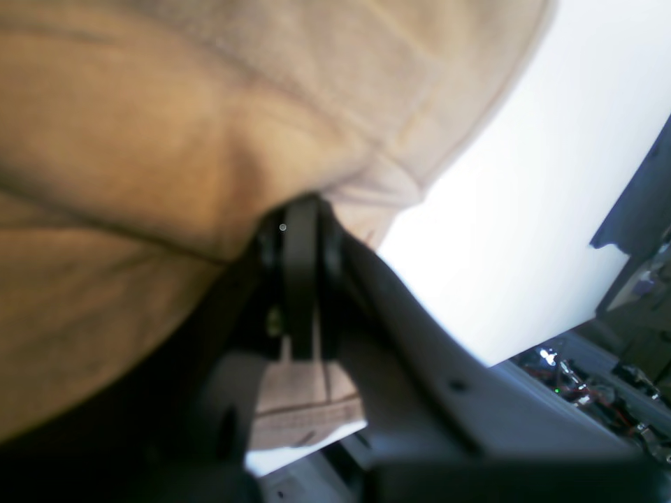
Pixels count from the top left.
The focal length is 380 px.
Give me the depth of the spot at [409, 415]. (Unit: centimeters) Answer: 6.4
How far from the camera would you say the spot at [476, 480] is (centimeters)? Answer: 3.8
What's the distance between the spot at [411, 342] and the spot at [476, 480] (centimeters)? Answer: 3.0
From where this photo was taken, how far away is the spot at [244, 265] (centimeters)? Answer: 8.6
